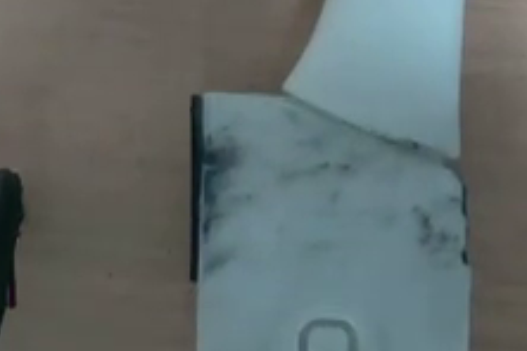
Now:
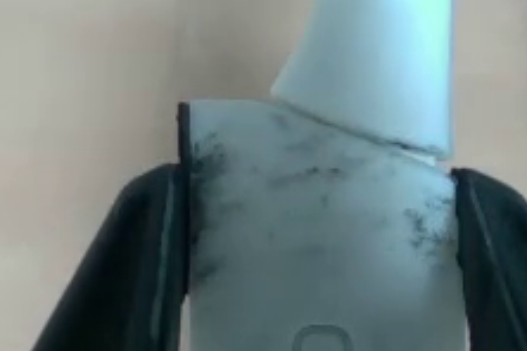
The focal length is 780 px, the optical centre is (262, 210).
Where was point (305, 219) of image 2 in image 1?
moved
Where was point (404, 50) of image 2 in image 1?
moved
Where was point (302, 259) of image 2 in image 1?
moved
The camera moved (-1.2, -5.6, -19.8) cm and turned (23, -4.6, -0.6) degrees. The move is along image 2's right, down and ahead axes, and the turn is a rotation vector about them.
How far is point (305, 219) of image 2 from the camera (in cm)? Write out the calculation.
Same point in image 1: it moved, so can't triangulate
Estimated depth ≈ 12.3 cm
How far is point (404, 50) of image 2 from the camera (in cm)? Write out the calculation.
Same point in image 1: it moved, so can't triangulate
Estimated depth ≈ 12.6 cm
